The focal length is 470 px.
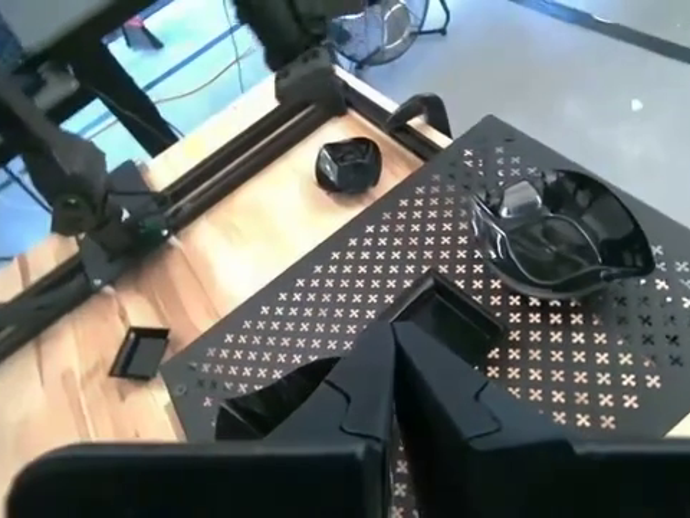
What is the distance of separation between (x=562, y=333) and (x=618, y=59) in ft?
6.367

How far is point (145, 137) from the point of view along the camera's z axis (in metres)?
1.015

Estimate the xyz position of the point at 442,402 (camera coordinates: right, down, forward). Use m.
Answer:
(0.014, 0.021, 0.067)

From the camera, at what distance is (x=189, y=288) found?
0.583m

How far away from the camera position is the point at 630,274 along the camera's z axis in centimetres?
25.0

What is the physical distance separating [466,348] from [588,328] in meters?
0.069

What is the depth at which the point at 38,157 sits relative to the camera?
1.625 ft

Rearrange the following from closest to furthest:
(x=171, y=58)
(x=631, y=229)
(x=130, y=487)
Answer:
(x=130, y=487)
(x=631, y=229)
(x=171, y=58)

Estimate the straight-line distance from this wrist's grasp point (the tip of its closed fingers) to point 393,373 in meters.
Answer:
0.031

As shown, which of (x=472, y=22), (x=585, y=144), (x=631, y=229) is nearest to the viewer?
(x=631, y=229)

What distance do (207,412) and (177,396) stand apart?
1.16 inches

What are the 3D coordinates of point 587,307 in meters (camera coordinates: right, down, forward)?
(0.140, 0.028, 0.265)

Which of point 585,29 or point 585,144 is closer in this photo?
point 585,144

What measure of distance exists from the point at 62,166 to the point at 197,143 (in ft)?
0.818

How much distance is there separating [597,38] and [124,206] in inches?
78.13

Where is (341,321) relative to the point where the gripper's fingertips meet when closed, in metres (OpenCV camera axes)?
(-0.015, 0.023, 0.205)

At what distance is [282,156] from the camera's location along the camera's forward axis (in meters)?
0.660

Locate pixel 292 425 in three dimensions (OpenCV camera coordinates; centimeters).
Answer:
(-0.7, 2.2, 6.2)

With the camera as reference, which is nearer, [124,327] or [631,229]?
[631,229]

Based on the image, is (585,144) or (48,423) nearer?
(48,423)

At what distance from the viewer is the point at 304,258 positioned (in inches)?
13.79

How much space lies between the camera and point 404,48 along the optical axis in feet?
6.980

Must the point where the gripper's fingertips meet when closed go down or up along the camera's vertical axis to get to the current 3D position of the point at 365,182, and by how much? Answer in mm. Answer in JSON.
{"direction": "up", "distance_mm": 113}

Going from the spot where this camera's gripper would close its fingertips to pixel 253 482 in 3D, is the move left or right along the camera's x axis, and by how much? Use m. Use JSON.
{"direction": "left", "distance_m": 0.019}

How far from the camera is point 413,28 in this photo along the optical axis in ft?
6.668

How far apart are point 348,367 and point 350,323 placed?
0.769 ft

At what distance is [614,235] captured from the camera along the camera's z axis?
262mm
